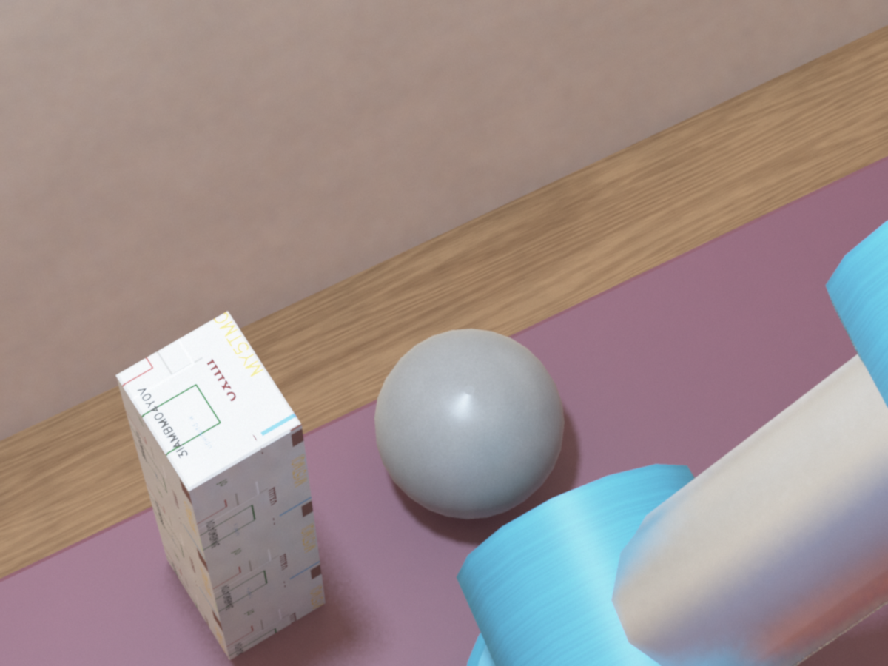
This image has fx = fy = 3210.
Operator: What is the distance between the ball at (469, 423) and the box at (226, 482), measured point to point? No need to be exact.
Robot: 144 mm
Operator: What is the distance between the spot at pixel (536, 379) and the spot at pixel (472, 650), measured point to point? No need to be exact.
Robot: 96 mm
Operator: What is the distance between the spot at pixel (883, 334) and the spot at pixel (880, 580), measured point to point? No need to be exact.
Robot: 83 mm
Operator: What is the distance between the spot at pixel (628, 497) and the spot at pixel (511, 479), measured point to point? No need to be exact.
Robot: 104 mm
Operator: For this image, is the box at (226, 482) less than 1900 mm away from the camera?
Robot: yep
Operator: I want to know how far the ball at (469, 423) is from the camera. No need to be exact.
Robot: 1095 mm
